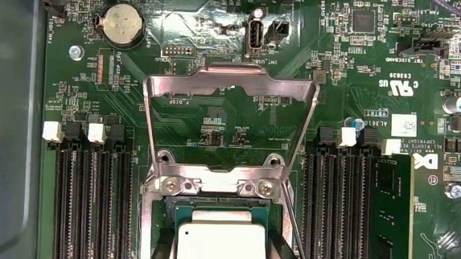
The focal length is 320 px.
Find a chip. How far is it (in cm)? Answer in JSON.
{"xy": [363, 18], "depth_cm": 16.3}
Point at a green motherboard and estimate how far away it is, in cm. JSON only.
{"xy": [377, 47], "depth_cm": 16.3}
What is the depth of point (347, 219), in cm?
15.7
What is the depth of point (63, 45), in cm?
16.2
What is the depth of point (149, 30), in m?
0.162
